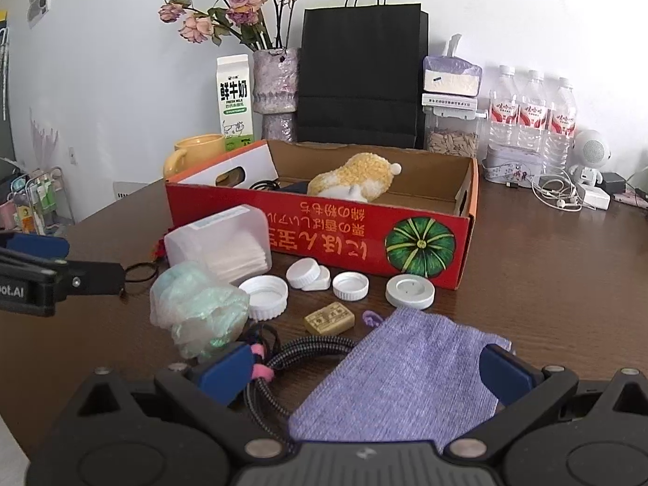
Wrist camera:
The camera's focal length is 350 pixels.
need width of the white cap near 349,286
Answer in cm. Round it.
3 cm
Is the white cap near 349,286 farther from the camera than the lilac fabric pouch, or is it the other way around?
the white cap
